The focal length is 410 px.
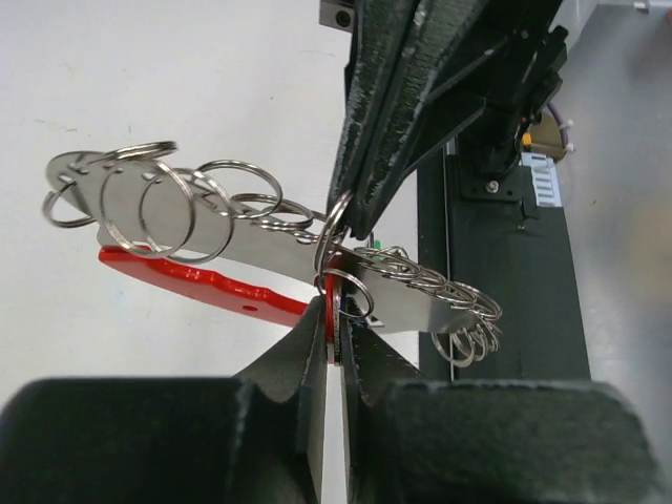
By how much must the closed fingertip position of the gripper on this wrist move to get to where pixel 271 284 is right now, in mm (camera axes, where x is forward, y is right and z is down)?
(269, -66, 9)

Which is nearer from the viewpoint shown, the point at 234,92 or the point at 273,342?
the point at 273,342

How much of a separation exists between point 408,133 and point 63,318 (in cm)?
41.9

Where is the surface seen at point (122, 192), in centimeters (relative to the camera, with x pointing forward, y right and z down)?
(11.5, -6.1, -1.9)

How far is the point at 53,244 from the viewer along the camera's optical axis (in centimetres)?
42.4

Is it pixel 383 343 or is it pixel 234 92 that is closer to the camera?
pixel 383 343

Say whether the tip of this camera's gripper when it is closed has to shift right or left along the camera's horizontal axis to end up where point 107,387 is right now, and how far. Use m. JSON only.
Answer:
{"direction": "left", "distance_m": 0.017}

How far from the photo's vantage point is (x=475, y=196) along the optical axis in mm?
454

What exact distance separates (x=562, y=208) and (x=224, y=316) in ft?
1.26

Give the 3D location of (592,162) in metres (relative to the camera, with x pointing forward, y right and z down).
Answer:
(0.486, 0.304, -0.115)

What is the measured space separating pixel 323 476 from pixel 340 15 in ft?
1.13

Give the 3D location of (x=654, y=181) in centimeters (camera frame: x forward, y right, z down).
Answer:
(47.8, 37.2, -9.1)

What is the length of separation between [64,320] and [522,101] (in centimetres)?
48.8

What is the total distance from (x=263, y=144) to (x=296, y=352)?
0.42m

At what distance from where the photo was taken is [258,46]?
1.766 feet

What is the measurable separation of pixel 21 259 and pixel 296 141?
31.5 cm

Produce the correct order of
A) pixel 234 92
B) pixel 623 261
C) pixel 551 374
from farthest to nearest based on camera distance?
pixel 234 92 > pixel 623 261 > pixel 551 374

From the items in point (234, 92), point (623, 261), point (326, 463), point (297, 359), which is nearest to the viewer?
point (297, 359)

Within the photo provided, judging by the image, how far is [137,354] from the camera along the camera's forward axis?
38.7 centimetres

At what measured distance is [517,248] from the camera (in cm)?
43.8

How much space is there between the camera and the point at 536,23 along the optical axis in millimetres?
128

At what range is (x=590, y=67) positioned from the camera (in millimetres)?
543

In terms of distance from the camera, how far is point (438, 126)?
13.2 centimetres

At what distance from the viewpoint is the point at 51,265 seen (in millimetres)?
416

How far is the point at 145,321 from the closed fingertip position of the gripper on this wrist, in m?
0.31

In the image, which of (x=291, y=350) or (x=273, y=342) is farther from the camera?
(x=273, y=342)

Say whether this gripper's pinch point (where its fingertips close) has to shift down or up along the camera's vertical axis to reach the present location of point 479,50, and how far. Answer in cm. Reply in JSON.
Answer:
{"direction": "up", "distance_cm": 7.6}
